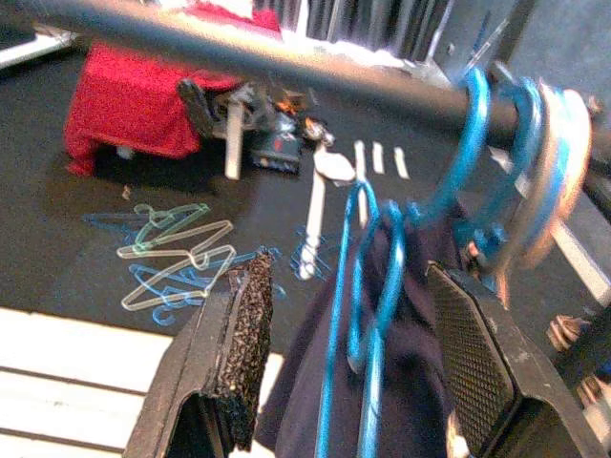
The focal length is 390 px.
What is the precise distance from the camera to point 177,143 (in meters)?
1.26

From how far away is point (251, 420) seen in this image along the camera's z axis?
75mm

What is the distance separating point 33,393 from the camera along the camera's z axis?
842mm

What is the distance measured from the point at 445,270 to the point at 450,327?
1.6 cm

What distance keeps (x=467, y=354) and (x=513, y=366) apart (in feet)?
0.05

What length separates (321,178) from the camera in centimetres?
167.3

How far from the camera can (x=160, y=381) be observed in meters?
0.07

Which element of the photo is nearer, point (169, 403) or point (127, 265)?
point (169, 403)

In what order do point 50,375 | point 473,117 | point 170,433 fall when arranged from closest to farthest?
point 170,433, point 473,117, point 50,375

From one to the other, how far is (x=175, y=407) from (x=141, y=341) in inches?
39.91

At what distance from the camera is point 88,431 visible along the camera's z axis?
0.81 m

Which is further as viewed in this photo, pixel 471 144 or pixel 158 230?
pixel 158 230

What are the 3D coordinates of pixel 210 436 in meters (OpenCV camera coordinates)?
(-0.018, 0.040, 0.072)

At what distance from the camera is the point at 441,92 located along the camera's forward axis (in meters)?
0.14

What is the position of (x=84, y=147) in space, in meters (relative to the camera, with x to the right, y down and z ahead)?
(-0.780, -0.271, 1.370)

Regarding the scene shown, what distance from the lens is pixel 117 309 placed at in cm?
101.3

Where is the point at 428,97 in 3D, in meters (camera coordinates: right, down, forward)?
(0.045, -0.047, 0.144)

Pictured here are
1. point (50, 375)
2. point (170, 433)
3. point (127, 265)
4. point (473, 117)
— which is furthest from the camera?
point (127, 265)

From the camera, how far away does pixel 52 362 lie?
89.6 centimetres

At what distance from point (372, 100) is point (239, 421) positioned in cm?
11.8

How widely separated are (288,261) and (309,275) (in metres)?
0.08

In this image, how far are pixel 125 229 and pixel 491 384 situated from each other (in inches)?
51.66

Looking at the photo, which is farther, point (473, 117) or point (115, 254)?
point (115, 254)
